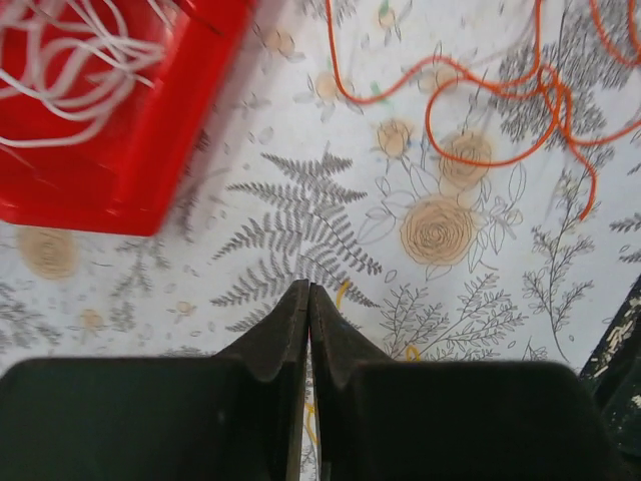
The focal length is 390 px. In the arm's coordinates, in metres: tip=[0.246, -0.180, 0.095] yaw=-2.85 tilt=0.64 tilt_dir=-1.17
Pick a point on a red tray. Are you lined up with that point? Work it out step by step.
Red tray: pixel (101, 172)
Spot straight below the gripper: (322, 241)
Offset right in the picture ≈ -0.120 m
Offset up in the picture ≈ 0.039 m
Picture right, in the arm's axes = (cos(yaw), sin(yaw)) = (cos(-2.85), sin(-2.85)) = (-0.958, -0.287)
Picture up, in the arm's axes = (-sin(yaw), cos(yaw)) = (0.287, -0.958)
Move = offset right · picture right + offset up · picture up = -0.120 · (-0.958, -0.287) + 0.039 · (0.287, -0.958) = (0.126, -0.003) m
Goal = tip + move = (0.246, -0.180) + (0.126, -0.003) = (0.372, -0.183) m
Distance to move = √(0.126² + (-0.003)²) = 0.126 m
Lined up (within 0.02 m)? 0.126 ≥ 0.02, so no
